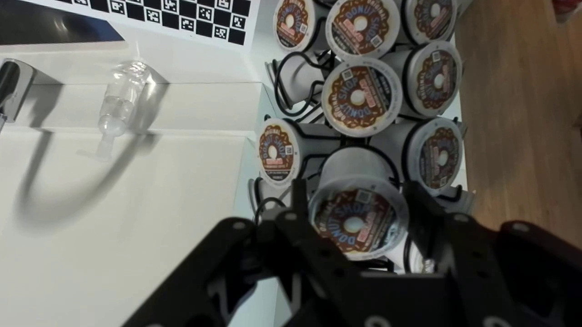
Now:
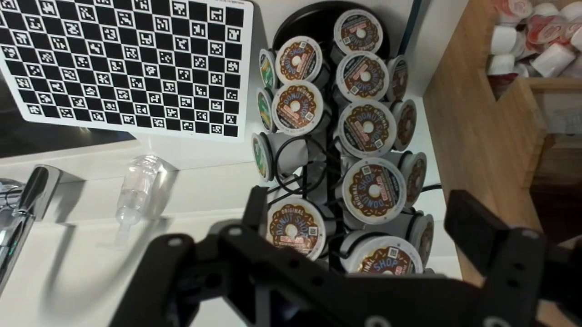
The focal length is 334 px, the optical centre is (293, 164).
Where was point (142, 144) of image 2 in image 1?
[129, 47]
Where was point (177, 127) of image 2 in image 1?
[175, 24]
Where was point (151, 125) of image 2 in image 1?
[144, 18]
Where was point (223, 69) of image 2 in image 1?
out of view
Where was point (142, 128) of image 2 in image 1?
[132, 20]
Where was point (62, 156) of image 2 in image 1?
[35, 51]
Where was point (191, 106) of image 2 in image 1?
[193, 1]
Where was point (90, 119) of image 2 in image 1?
[70, 1]
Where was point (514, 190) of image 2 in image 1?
[559, 127]
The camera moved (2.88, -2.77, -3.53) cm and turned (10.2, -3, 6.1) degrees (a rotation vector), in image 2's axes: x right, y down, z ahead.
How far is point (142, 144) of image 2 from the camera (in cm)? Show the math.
Match in image 1: (129, 47)
Lens distortion: small
Without the rotation = (129, 47) rotated by (-10.2, 3, -6.1) degrees = (148, 128)
Disparity in y = 128 - 144 = -16 px
Pixels from centre = 128 - 164 = -36 px
Depth = (focal length · move down - pixels from centre · move ahead) / disparity = (334 · (-2.77) - (-36) · (-3.53)) / (-16) = (-925.18 - 127.08) / (-16) = -1052.26 / (-16) = 65.8 cm
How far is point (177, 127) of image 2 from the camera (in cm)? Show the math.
Match in image 1: (175, 24)
Lens distortion: small
Without the rotation = (175, 24) rotated by (-10.2, 3, -6.1) degrees = (190, 103)
Disparity in y = 103 - 127 = -24 px
Pixels from centre = 103 - 164 = -61 px
Depth = (focal length · move down - pixels from centre · move ahead) / disparity = (334 · (-2.77) - (-61) · (-3.53)) / (-24) = (-925.18 - 215.33) / (-24) = -1140.51 / (-24) = 47.5 cm
